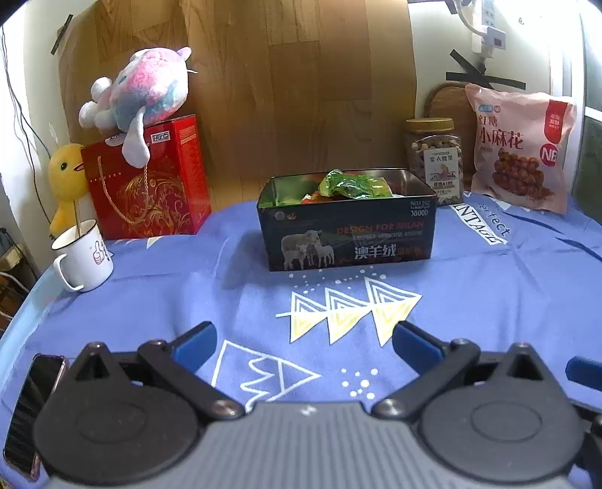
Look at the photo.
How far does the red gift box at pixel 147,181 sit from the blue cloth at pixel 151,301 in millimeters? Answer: 201 mm
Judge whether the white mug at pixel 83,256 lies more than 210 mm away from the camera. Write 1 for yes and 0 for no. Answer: 1
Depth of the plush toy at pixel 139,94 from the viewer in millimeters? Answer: 298 mm
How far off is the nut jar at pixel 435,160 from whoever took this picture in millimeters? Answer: 421 mm
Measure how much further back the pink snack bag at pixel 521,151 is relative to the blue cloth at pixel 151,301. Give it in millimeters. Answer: 69 mm
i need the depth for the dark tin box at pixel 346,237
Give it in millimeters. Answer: 311 mm
